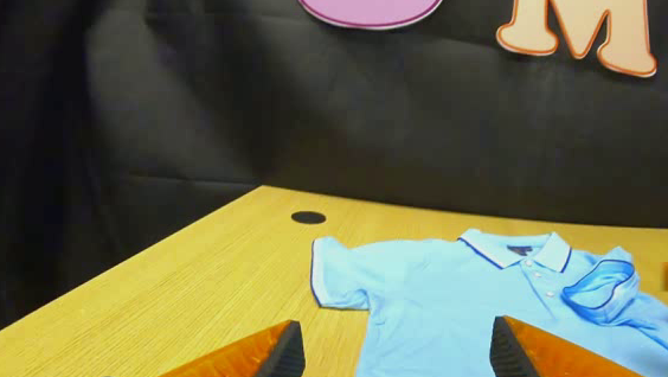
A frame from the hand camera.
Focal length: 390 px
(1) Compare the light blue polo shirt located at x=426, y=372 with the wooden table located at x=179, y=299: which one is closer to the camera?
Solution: the light blue polo shirt
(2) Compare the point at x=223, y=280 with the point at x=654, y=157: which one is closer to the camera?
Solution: the point at x=223, y=280
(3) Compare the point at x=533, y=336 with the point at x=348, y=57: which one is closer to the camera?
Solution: the point at x=533, y=336
